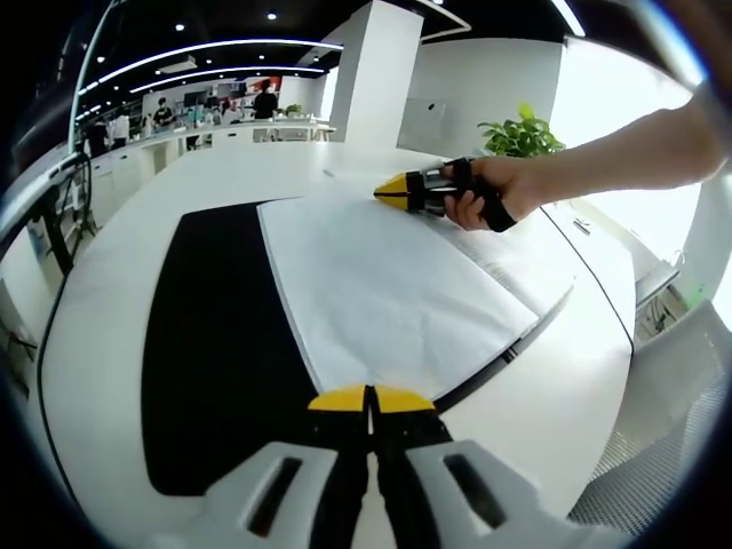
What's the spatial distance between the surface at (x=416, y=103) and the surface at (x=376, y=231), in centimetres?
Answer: 366.2
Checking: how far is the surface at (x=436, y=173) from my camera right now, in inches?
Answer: 11.1
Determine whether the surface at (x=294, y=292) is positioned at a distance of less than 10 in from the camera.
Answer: Yes
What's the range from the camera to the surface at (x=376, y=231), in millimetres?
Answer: 263
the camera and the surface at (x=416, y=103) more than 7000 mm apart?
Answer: No
